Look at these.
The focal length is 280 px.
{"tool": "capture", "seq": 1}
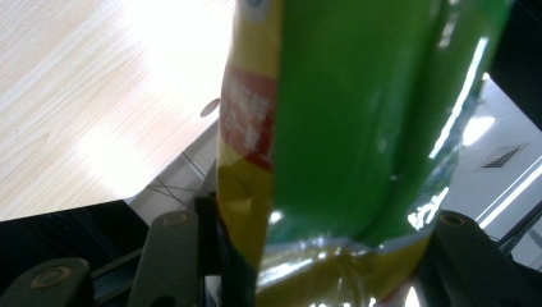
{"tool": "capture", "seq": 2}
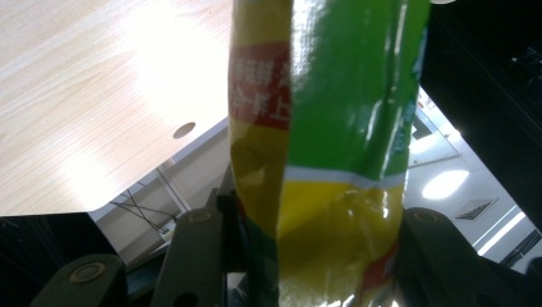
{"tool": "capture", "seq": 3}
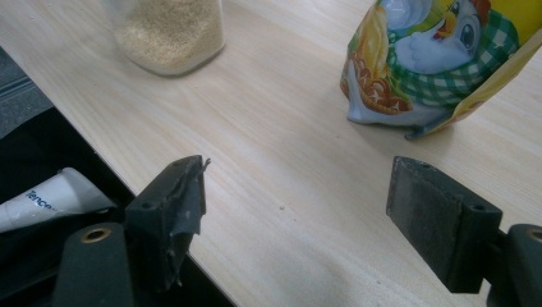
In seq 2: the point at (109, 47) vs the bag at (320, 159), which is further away the point at (109, 47)
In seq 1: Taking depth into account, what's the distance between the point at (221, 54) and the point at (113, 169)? 29.5 cm
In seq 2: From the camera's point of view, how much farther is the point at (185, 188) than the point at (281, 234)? 237.0 cm
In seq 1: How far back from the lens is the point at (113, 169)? 51.2 cm
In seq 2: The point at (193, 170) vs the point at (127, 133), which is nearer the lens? the point at (127, 133)
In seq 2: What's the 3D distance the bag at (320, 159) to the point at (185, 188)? 250.9 cm
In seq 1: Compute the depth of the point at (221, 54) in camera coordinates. 43.2 cm
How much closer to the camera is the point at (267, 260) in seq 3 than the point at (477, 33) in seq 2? 117.9 cm
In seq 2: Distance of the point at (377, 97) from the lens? 5.6 cm
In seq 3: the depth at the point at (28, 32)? 24.6 cm
